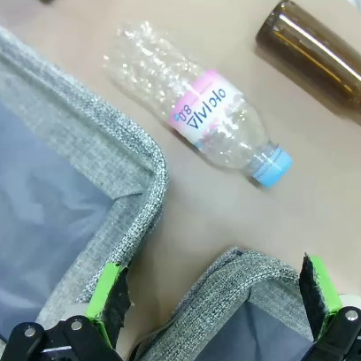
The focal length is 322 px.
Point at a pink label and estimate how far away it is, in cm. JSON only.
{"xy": [196, 110], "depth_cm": 24.2}
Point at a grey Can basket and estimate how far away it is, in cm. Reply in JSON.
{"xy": [244, 269], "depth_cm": 17.9}
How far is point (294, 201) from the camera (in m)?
0.279
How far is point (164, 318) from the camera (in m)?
0.248
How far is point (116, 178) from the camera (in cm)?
23.9
